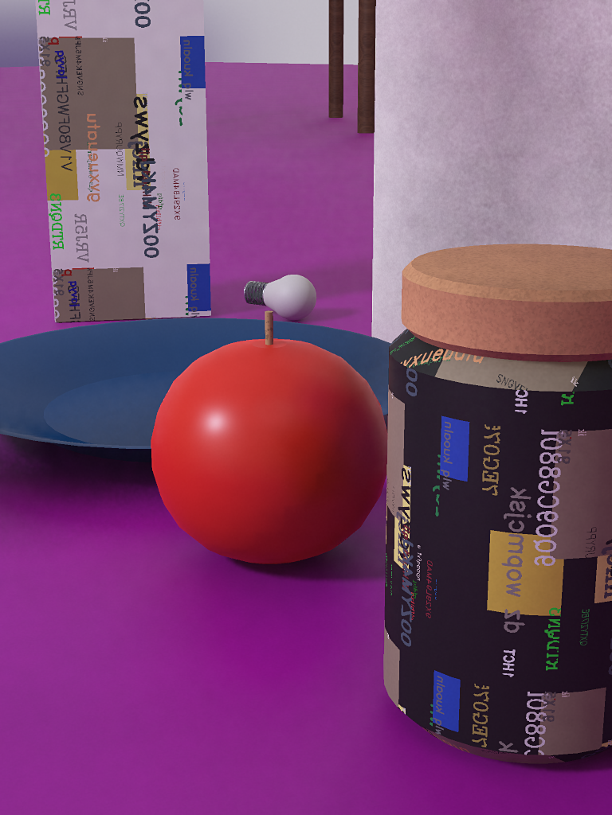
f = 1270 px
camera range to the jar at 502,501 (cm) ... 26.7
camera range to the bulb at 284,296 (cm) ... 71.8
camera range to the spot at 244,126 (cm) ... 220.4
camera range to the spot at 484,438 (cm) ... 26.5
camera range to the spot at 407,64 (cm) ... 62.3
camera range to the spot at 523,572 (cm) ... 27.0
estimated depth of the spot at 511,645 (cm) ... 27.6
